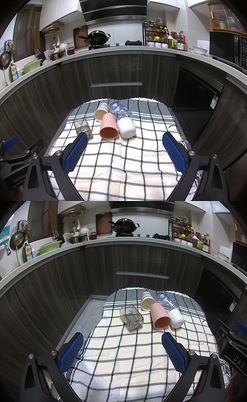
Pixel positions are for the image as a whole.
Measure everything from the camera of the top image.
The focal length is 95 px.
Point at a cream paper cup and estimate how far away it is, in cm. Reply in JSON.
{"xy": [101, 112], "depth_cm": 43.9}
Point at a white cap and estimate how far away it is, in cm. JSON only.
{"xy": [123, 121], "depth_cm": 37.0}
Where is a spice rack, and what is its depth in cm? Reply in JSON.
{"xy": [155, 36], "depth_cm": 102.5}
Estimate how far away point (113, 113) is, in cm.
43.6
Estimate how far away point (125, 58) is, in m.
0.86
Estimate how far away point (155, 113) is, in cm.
49.2
